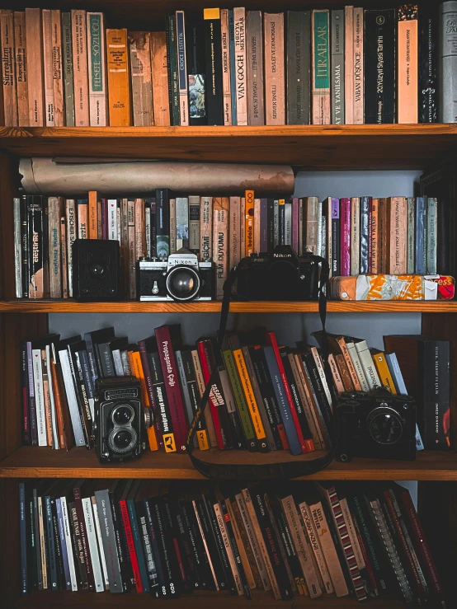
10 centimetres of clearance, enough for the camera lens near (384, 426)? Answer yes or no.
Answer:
yes
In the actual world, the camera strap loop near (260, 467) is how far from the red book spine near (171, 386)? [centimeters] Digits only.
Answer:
22.1
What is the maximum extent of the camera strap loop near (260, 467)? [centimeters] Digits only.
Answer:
40.4
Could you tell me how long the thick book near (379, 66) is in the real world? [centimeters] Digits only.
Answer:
20.3
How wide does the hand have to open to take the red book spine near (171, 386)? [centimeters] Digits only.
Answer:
2.6
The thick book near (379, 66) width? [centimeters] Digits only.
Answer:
5.4
